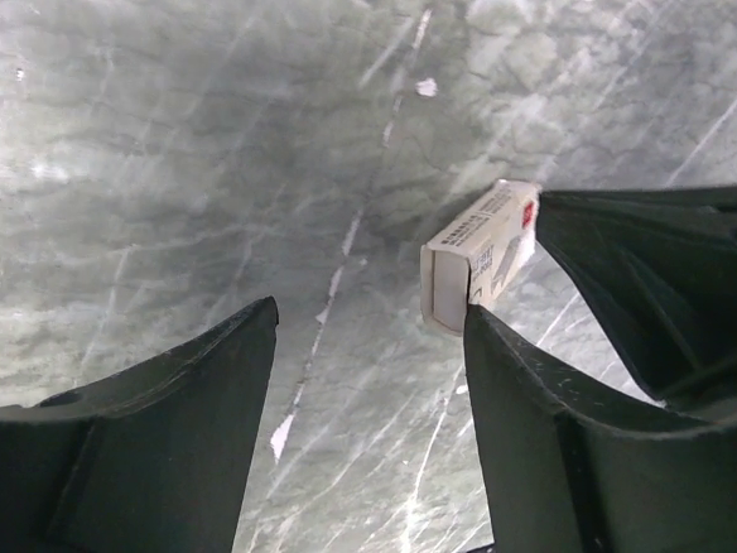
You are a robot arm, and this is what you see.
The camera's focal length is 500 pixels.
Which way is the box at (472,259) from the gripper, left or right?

right

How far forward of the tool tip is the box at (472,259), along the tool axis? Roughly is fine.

1 centimeter

